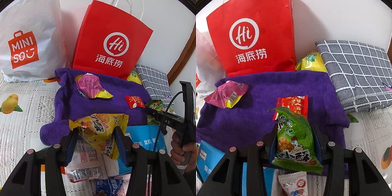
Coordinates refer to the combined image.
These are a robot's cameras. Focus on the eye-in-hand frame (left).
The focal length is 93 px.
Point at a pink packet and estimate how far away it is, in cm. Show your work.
Pixel: (90, 86)
Endpoints: (82, 96), (100, 82)
Span in the image = √((100 - 82)² + (96 - 82)²) = 23 px
True span ≈ 6.0 cm
Distance from the camera = focal length × true span / span in the image = 93 × 6.0 / 23 = 24.3 cm
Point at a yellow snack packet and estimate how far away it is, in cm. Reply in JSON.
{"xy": [100, 129], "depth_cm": 9.7}
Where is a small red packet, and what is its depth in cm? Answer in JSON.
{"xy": [135, 102], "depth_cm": 28.6}
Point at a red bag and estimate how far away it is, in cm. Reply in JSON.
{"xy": [110, 40], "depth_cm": 22.2}
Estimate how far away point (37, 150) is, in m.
0.131
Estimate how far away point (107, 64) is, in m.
0.289
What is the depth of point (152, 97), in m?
0.340
